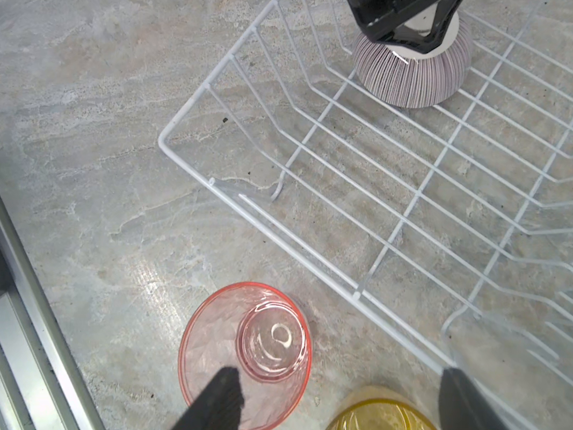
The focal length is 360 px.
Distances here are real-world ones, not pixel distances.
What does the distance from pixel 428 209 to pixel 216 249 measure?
0.198 meters

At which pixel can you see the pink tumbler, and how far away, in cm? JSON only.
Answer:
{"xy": [247, 357], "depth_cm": 32.5}

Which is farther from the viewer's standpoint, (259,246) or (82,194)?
(82,194)

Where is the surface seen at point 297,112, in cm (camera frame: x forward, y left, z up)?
(36.1, -1.2, 9.8)

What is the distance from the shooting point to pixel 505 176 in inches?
12.28

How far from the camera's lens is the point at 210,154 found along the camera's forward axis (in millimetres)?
368

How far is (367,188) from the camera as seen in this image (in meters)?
0.333

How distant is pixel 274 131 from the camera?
0.361 meters

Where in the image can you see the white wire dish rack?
[297, 248]

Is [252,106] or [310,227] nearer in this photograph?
[310,227]

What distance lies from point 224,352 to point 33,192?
0.242 meters

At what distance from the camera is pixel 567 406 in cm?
27.2

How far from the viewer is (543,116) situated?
1.031 feet

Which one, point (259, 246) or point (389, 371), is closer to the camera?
point (389, 371)

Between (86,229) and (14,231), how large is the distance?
0.075 m

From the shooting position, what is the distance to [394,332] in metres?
0.211

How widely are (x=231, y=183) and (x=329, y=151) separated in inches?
3.88

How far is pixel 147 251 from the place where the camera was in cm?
36.0

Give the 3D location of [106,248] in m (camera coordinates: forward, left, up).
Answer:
(0.368, 0.163, -0.027)
